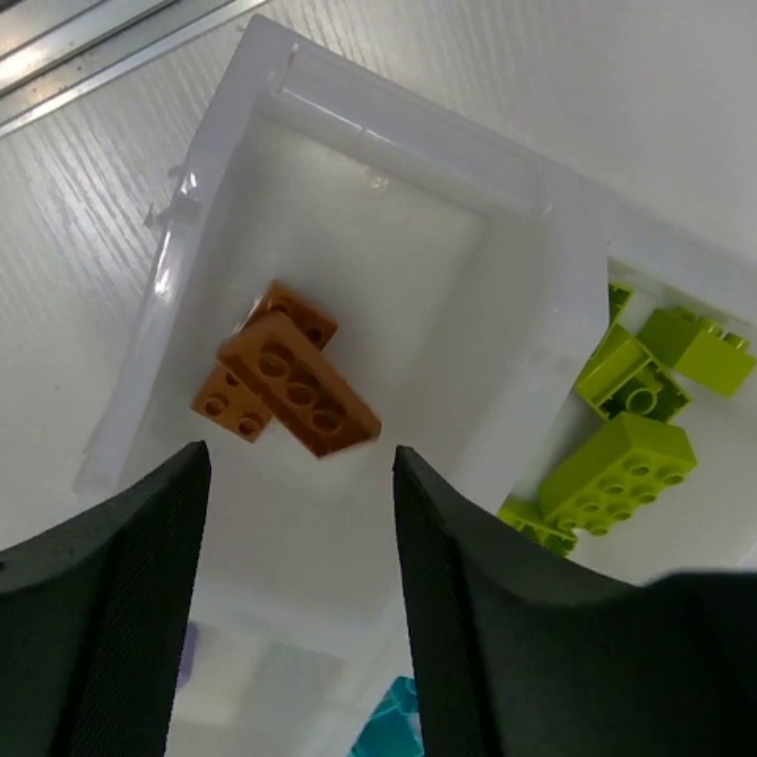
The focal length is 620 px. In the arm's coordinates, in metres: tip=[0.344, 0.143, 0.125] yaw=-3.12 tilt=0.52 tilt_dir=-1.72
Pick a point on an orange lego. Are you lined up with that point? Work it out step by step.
Orange lego: pixel (272, 355)
Spot straight below the gripper: (287, 342)
Gap right in the image: about -0.006 m
Gap up in the image: about -0.005 m
Image right, in the arm's axes = (cos(yaw), sin(yaw)) = (cos(-3.12), sin(-3.12)) = (-1.000, -0.022)
Image up, in the arm's axes = (-sin(yaw), cos(yaw)) = (0.022, -1.000)
Move = gap right * image right + gap up * image up = -0.006 * (-1.000, -0.022) + (-0.005) * (0.022, -1.000) = (0.006, 0.005) m
Target = tip + move = (0.344, 0.143) + (0.006, 0.005) = (0.350, 0.148) m
Length of the move = sqrt(0.006^2 + 0.005^2) = 0.008 m
Lined up (within 0.02 m)? 0.008 < 0.02, so yes
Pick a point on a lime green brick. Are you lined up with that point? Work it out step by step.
Lime green brick: pixel (639, 456)
Spot straight below the gripper: (287, 342)
Gap right in the image: about 0.139 m
Gap up in the image: about -0.045 m
Image right, in the arm's axes = (cos(yaw), sin(yaw)) = (cos(-3.12), sin(-3.12)) = (-1.000, -0.022)
Image up, in the arm's axes = (-sin(yaw), cos(yaw)) = (0.022, -1.000)
Move = gap right * image right + gap up * image up = 0.139 * (-1.000, -0.022) + (-0.045) * (0.022, -1.000) = (-0.140, 0.042) m
Target = tip + move = (0.344, 0.143) + (-0.140, 0.042) = (0.204, 0.185) m
Length of the move = sqrt((-0.140)^2 + 0.042^2) = 0.146 m
Lined up (within 0.02 m)? 0.146 >= 0.02, so no
